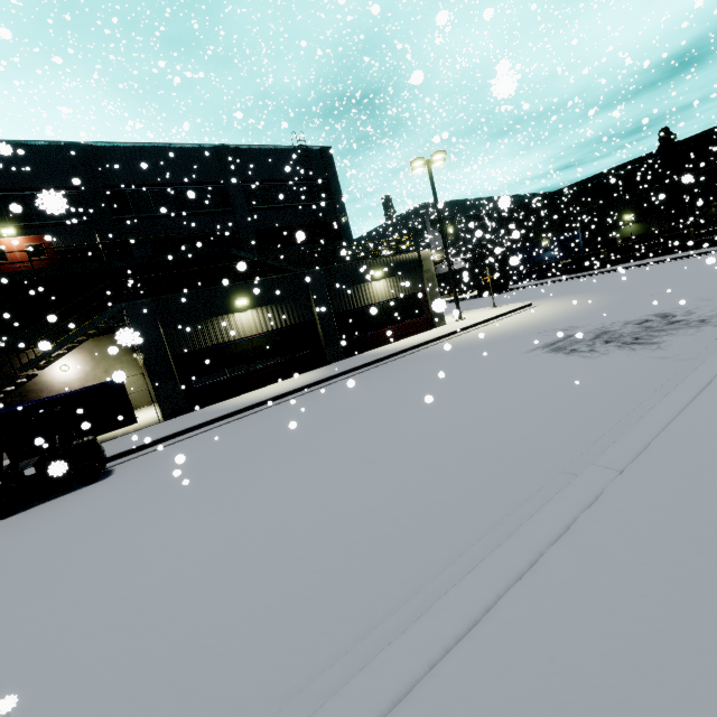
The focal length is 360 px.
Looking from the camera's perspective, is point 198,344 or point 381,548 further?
point 198,344

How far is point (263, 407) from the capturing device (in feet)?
44.1

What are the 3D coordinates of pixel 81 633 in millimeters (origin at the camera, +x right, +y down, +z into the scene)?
(-3281, 3255, 4242)

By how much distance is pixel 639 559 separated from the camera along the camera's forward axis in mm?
3053

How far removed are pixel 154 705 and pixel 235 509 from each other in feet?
10.5

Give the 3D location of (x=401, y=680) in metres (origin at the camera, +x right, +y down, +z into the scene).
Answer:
(0.31, 2.28, 2.54)

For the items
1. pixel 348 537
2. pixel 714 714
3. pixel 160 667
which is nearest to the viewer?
pixel 714 714

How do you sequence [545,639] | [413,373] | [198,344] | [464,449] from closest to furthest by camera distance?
1. [545,639]
2. [464,449]
3. [413,373]
4. [198,344]

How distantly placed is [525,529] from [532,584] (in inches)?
26.5

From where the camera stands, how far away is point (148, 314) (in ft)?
47.6

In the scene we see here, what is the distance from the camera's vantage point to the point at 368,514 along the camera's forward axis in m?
5.12

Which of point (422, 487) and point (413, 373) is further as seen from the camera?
point (413, 373)

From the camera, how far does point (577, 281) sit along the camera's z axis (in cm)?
3216

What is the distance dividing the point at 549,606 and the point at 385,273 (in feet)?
64.2

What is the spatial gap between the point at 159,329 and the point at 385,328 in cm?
1171

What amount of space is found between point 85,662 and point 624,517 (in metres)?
5.76

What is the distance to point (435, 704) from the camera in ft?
7.79

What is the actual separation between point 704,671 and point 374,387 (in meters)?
10.5

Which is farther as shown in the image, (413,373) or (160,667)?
(413,373)

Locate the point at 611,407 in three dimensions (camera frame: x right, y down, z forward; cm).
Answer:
(462, 89, 656)

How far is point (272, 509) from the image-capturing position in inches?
235

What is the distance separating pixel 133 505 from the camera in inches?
299

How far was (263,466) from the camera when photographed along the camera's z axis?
790 cm
